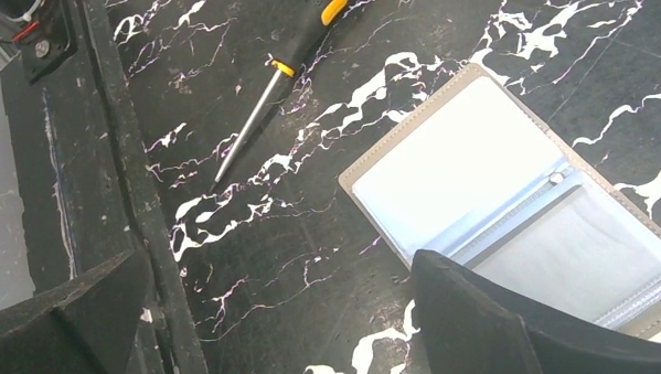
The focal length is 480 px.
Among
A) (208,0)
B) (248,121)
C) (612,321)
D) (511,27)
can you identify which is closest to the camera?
(612,321)

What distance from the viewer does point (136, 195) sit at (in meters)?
0.375

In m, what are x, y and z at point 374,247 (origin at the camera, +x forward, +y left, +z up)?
(0.286, -0.025, -0.036)

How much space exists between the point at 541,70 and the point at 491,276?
0.385ft

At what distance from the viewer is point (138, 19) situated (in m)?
0.424

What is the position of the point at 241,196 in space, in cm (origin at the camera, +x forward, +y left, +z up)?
(33.2, 6.3, -0.7)

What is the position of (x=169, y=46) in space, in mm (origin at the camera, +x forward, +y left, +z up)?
(399, 138, 120)

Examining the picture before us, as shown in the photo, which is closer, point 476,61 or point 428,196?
point 428,196

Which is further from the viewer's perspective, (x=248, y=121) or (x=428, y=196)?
(x=248, y=121)

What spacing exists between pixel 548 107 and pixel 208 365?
0.259m

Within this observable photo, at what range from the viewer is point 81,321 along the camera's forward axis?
96 millimetres

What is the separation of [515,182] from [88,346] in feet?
0.714

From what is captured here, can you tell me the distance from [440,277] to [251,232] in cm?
21.4

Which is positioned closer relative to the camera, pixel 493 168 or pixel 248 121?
pixel 493 168

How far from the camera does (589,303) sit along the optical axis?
0.225 m

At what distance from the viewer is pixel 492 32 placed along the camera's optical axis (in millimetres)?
290

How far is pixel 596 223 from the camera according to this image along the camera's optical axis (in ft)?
0.763

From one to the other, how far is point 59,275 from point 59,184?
0.084 metres

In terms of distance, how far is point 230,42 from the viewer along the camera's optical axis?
37.2 centimetres

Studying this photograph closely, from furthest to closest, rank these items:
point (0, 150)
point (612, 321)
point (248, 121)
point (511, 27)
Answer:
point (0, 150) > point (248, 121) > point (511, 27) > point (612, 321)

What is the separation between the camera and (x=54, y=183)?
0.417 m

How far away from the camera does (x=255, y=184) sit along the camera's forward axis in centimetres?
33.0

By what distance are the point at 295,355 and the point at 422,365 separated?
76 mm
